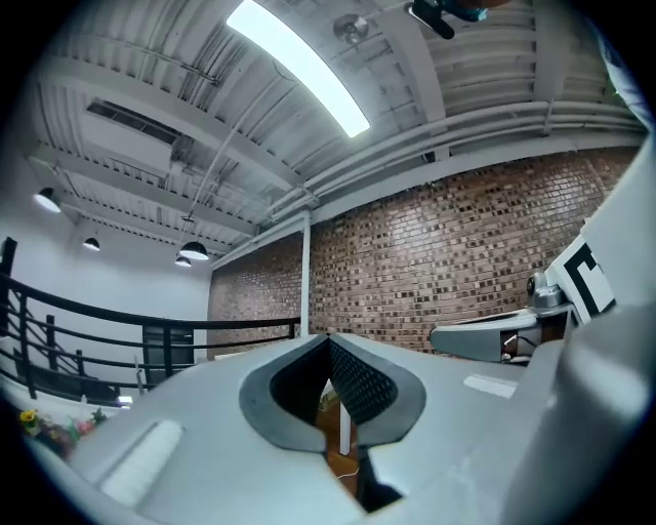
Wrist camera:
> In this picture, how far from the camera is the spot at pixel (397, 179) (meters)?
About 1.689m.
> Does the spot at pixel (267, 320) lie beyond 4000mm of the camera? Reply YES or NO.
NO
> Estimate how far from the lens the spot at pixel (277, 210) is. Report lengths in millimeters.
Depth: 2582mm.
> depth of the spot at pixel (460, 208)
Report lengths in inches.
Roughly 48.4in.
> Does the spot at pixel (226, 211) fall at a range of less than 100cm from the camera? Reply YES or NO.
NO
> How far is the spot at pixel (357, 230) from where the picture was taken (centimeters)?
It's 189.7cm away.
